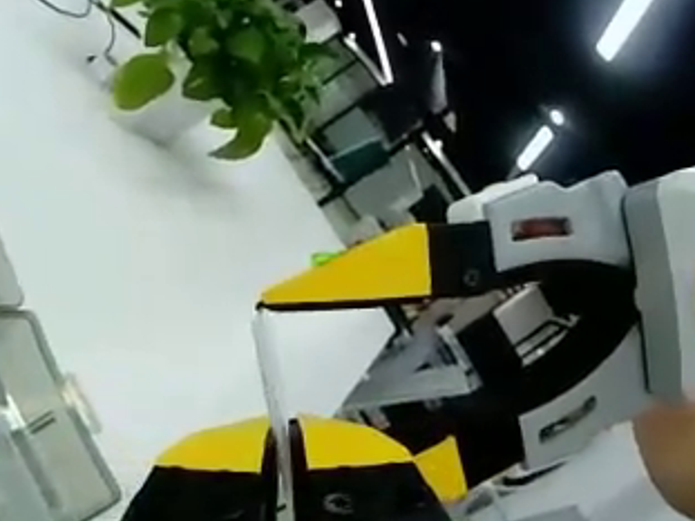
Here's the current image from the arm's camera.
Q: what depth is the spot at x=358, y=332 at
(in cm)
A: 118.9cm.
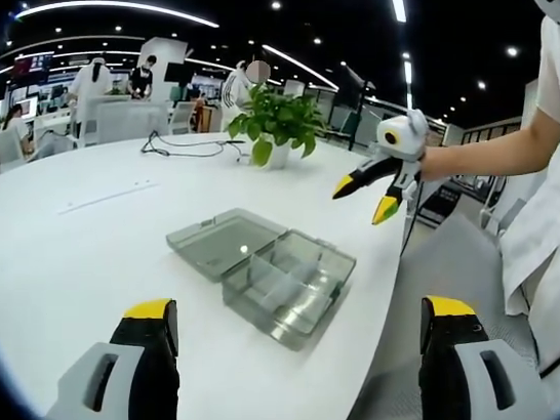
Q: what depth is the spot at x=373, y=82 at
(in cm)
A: 430.1cm.
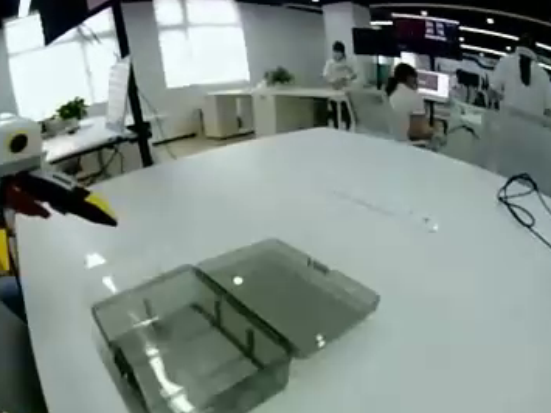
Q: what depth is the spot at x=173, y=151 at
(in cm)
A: 446.7cm.
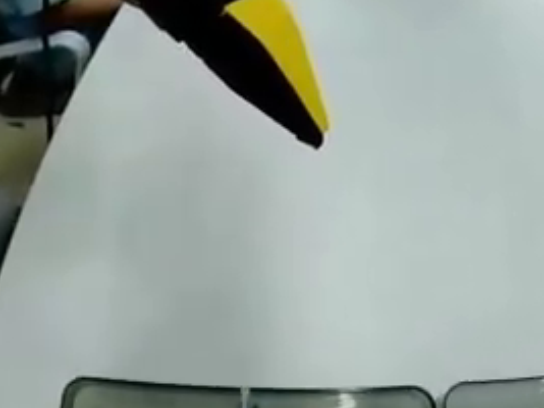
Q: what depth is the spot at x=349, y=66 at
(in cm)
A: 29.8cm.
